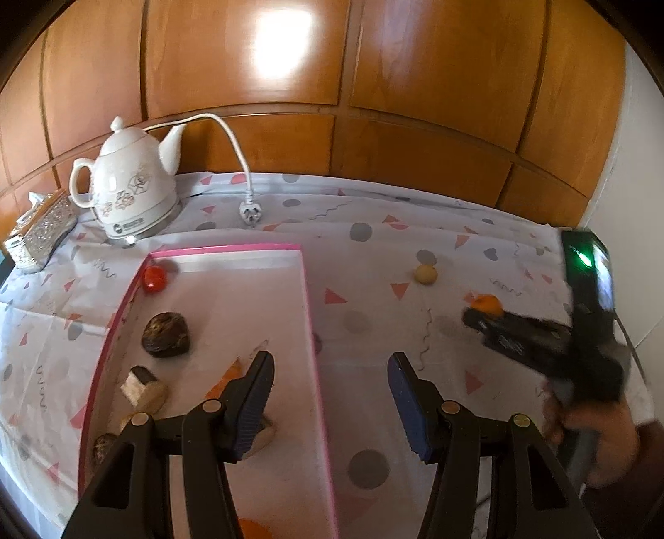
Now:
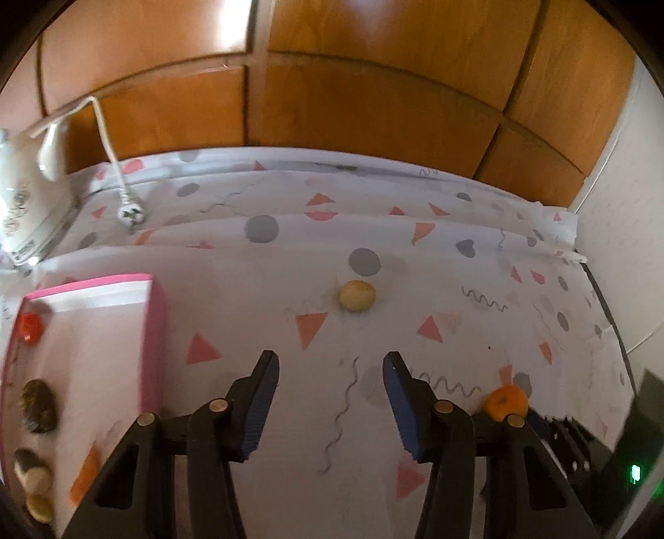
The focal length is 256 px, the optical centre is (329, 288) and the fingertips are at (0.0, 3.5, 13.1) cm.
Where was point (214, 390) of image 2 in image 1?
[347, 320]
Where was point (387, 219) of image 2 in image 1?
[440, 231]
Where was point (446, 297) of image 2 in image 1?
[480, 283]
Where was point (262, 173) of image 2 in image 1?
[346, 197]
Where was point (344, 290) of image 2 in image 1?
[418, 269]
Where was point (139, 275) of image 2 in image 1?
[290, 245]
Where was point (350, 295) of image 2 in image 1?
[422, 272]
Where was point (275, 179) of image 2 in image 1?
[358, 202]
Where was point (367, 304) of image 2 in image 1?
[432, 280]
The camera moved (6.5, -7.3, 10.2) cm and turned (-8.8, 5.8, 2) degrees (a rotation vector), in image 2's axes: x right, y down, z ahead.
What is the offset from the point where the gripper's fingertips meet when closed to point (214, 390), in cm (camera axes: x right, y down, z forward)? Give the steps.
Match in image 1: (347, 320)
Lens distortion: too large to triangulate
Depth by eye: about 14.3 cm
Right of the camera: about -7.4 cm
Down from the camera: about 6.6 cm
Offset = (right, down, depth) - fingertips = (-7.4, 6.6, 14.3) - (0.0, 3.5, 13.1) = (-7.4, 3.1, 1.2) cm
Would closing now pinch that exact spot? no
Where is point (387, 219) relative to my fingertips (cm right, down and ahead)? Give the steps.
Match in image 1: (440, 231)
Lens distortion: too large to triangulate
Depth by eye: about 24.0 cm
Right of the camera: about 5.6 cm
Down from the camera: about -6.7 cm
Offset = (right, down, depth) - fingertips = (5.6, -6.7, 24.0) - (0.0, 3.5, 13.1) = (5.6, -10.2, 10.9) cm
Would closing now pinch that exact spot? no
